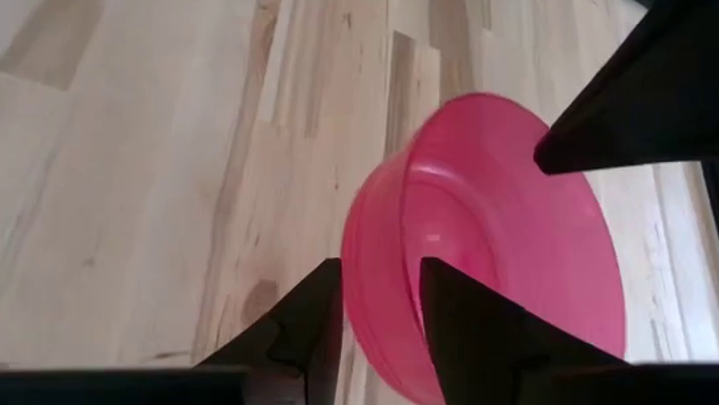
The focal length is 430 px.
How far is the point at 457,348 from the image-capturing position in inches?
3.17

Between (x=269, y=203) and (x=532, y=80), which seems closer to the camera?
(x=269, y=203)

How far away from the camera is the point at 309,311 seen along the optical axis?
7.5 cm

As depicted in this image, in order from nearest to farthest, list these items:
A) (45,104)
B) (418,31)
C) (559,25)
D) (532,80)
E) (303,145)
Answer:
(45,104), (303,145), (418,31), (532,80), (559,25)

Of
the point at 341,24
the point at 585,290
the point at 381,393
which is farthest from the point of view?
the point at 341,24

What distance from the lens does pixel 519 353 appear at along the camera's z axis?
0.062m

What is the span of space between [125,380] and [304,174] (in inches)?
8.96

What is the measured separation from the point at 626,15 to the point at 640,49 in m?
0.475

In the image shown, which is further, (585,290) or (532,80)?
(532,80)

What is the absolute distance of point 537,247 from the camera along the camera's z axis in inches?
7.48

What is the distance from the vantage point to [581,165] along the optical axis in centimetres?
17.2

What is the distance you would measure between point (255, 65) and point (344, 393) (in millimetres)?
199

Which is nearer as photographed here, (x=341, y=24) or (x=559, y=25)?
(x=341, y=24)

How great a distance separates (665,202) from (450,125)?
37.0cm

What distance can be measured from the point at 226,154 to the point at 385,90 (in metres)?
0.128

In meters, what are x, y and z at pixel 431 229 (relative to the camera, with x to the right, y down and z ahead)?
(0.031, 0.011, 0.185)

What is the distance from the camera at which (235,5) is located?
0.896 feet

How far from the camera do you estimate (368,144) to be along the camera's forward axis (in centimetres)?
28.8

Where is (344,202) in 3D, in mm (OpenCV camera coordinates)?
(-9, 0, 266)

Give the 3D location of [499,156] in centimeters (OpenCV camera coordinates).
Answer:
(6.0, -2.0, 18.6)

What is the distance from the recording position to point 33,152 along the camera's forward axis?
0.197 m

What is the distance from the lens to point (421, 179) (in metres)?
0.186

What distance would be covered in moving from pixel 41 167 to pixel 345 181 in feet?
0.521
